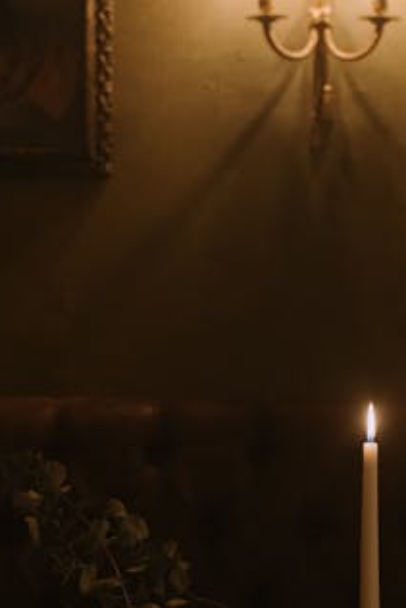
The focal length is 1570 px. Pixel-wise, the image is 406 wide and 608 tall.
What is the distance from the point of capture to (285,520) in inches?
94.7

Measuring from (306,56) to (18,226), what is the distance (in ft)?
1.78

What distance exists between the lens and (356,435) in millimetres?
2425

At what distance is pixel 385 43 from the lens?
2593 mm

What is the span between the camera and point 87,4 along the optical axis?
2.57 meters

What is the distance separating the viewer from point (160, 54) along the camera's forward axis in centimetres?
258

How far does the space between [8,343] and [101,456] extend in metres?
0.29

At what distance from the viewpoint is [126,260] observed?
102 inches

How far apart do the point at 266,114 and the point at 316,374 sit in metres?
0.43

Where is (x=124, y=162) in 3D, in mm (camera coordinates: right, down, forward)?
(-129, -231, 2580)

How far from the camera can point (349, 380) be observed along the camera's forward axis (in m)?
2.59

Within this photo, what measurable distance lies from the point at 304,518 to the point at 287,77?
0.72m

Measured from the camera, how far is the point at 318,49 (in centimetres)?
256

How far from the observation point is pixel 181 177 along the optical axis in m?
2.58

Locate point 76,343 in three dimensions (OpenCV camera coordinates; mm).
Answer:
(-208, 65, 2571)

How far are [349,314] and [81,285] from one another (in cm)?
44

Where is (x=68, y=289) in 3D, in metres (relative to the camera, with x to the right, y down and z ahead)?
(-0.22, -0.02, 2.57)

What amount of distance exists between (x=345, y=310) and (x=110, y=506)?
97cm
